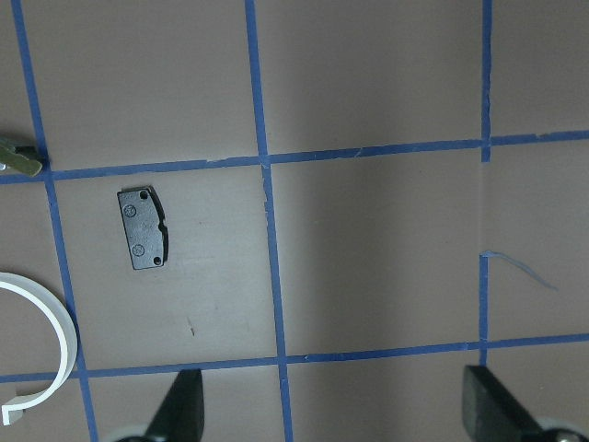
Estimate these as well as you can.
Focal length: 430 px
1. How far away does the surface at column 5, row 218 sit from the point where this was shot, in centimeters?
47.7 centimeters
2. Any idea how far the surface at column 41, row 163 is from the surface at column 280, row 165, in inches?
10.0 inches
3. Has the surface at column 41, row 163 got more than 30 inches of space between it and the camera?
no
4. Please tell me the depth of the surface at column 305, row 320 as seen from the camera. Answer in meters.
0.502 meters
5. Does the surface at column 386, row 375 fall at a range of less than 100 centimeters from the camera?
yes
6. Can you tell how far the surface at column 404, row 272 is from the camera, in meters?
0.492 meters
